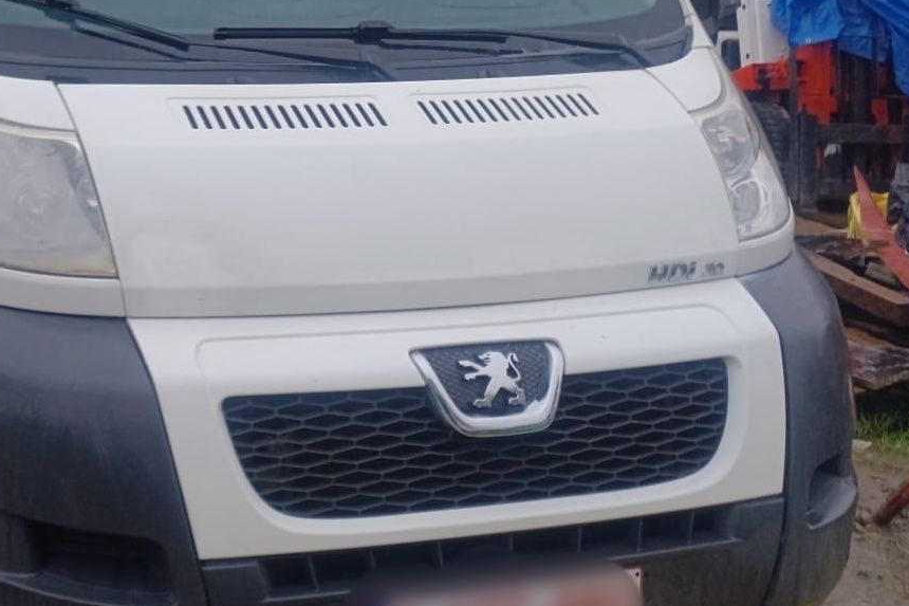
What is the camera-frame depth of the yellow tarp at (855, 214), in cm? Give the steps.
Opposite edges: (854, 191), (854, 240)
Real span parallel to the image plane ≈ 22.6 cm
Span in the image = 240 − 191 = 49 px
Focal length ≈ 1510 px
Distance from the camera = focal length × real span / span in the image = 1510 × 22.6 / 49 = 696.4 cm
